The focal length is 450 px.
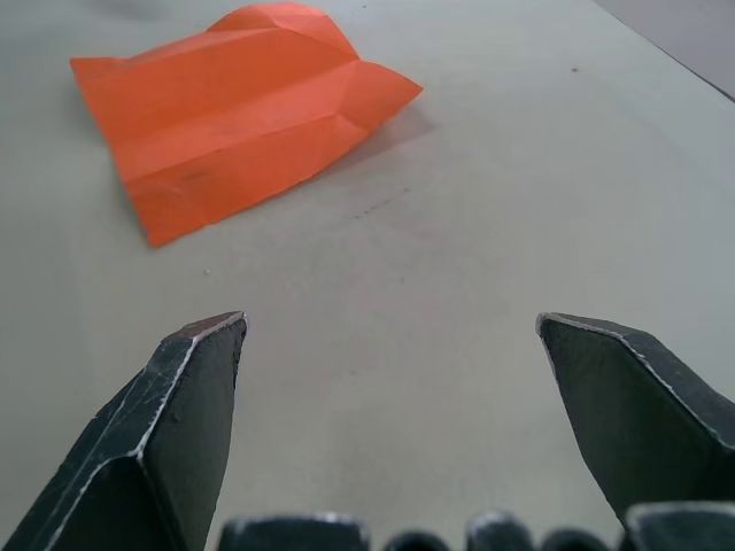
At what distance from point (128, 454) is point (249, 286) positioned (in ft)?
0.427

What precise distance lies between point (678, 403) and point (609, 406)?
1.5 centimetres

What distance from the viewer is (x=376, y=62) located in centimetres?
26.9

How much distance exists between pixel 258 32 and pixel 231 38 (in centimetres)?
1.6

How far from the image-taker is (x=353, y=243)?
19.5 centimetres

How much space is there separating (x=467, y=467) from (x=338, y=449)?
0.136 feet

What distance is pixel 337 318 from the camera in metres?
0.175

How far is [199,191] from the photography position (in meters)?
0.210

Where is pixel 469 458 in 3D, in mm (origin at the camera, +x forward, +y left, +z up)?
(140, -32, -59)

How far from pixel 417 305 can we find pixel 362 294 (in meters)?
0.022

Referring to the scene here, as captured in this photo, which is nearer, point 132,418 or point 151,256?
point 132,418

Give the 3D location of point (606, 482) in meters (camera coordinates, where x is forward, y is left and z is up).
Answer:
(0.077, -0.042, -0.037)

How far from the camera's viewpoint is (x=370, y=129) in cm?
22.8

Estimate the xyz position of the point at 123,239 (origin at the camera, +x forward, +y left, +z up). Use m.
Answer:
(0.195, 0.107, 0.014)

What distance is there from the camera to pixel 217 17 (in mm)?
299

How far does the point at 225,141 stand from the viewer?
22.7 cm

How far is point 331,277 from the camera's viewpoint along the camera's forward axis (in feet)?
0.611

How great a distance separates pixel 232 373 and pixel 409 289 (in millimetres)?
99

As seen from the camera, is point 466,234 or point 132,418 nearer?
point 132,418

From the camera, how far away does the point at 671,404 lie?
0.063 m
